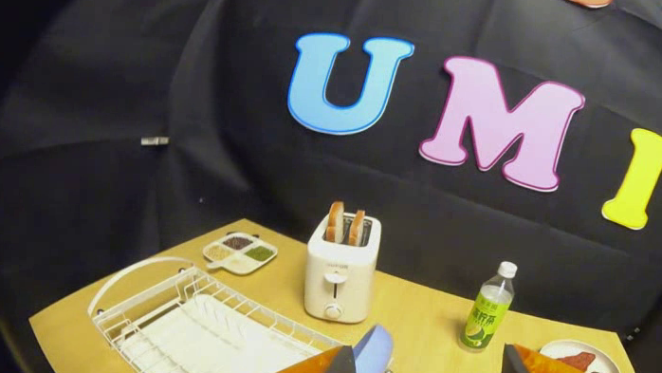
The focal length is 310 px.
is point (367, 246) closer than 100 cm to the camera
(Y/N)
Y.

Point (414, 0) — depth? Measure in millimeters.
638 mm.

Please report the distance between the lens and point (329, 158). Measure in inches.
30.9 in.

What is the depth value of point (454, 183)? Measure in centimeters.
67.1 cm.

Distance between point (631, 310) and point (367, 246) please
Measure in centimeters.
84.3 cm.

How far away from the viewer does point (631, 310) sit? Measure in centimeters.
51.4 cm.

